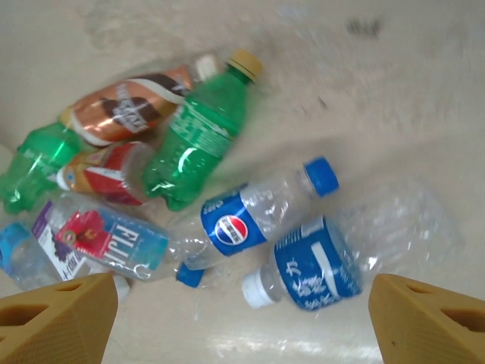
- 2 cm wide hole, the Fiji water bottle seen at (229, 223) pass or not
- nope
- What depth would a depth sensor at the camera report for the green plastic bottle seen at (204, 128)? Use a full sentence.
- The camera sees the green plastic bottle seen at (204, 128) at a depth of 25.7 cm.
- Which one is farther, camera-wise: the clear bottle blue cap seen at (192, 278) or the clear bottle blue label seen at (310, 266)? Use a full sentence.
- Given the clear bottle blue cap seen at (192, 278) and the clear bottle blue label seen at (310, 266), the farther one from the lens is the clear bottle blue cap.
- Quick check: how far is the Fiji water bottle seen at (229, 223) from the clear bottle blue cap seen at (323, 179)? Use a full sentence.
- The 3D distance between the Fiji water bottle seen at (229, 223) and the clear bottle blue cap seen at (323, 179) comes to 8.3 cm.
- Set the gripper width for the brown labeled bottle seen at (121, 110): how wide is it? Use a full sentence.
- To grasp the brown labeled bottle seen at (121, 110), the gripper must open about 5.3 cm.
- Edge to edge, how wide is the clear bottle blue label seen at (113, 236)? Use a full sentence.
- In reality, the clear bottle blue label seen at (113, 236) is 4.8 cm wide.
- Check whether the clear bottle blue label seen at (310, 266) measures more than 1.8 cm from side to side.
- yep
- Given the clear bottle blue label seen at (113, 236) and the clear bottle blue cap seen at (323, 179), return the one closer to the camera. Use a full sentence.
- Between the clear bottle blue cap seen at (323, 179) and the clear bottle blue label seen at (113, 236), the nearer to the camera turns out to be the clear bottle blue cap.
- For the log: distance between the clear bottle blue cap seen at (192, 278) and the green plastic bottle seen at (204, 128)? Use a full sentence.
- The 3D distance between the clear bottle blue cap seen at (192, 278) and the green plastic bottle seen at (204, 128) comes to 14.4 cm.
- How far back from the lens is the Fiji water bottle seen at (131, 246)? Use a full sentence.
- The scene depth at the Fiji water bottle seen at (131, 246) is 28.1 cm.
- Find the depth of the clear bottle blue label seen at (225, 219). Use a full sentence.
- Looking through the camera, the clear bottle blue label seen at (225, 219) is about 24.5 cm away.
